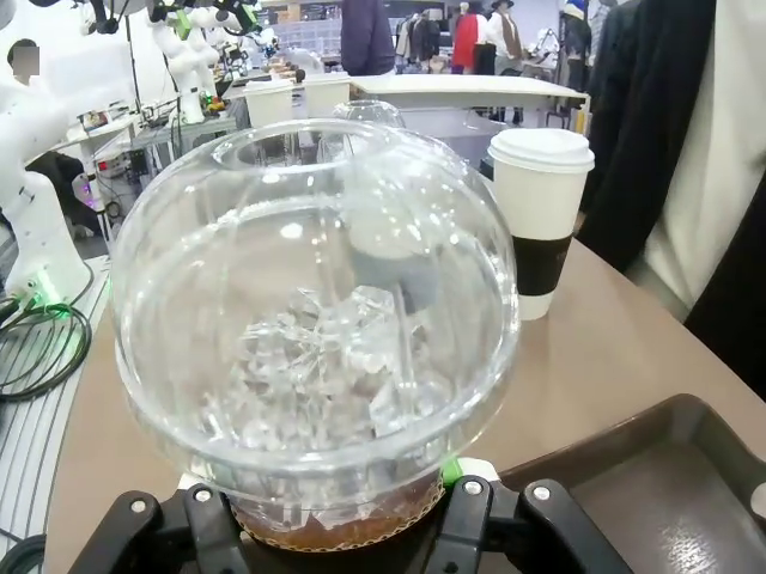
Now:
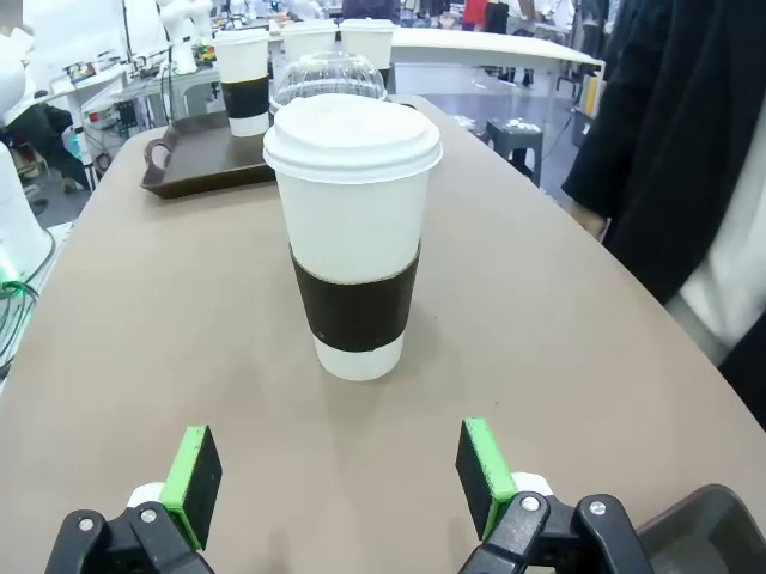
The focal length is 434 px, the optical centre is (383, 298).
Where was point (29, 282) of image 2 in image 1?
[73, 306]
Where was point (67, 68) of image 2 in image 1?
[80, 117]
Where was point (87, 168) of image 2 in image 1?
[100, 214]
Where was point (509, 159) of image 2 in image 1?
hidden
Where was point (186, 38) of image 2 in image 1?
[193, 89]
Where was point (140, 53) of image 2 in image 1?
[147, 103]
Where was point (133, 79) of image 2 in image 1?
[142, 129]
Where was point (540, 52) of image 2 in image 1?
[529, 89]
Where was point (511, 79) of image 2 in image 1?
[502, 118]
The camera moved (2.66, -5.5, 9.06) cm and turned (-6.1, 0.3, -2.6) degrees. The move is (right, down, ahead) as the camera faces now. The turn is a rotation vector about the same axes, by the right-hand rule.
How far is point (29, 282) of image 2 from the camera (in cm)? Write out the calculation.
Match in image 1: (73, 306)
Lens distortion: too large to triangulate
Estimated depth ≈ 57.5 cm
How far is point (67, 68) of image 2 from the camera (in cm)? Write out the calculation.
Match in image 1: (80, 117)
Lens distortion: too large to triangulate
Estimated depth ≈ 152.2 cm
